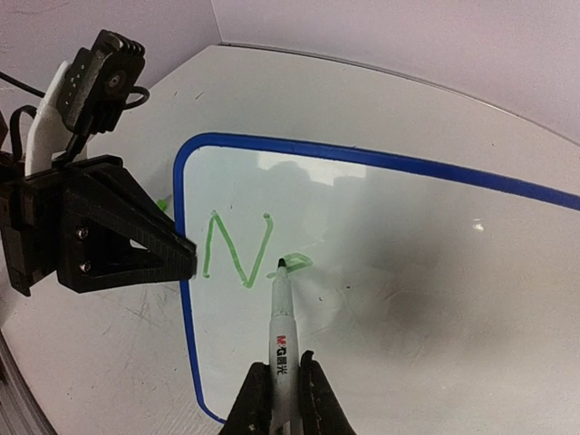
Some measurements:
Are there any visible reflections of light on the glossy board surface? Yes, bright reflections are visible.
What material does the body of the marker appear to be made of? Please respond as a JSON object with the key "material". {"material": "plastic"}
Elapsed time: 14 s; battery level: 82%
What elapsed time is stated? 14 s
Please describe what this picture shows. A black gripper holds a white marker against a blue-edged whiteboard bearing green handwriting, while another black robotic gripper is positioned at the left side of the board.
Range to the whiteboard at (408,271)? 12.3 cm.
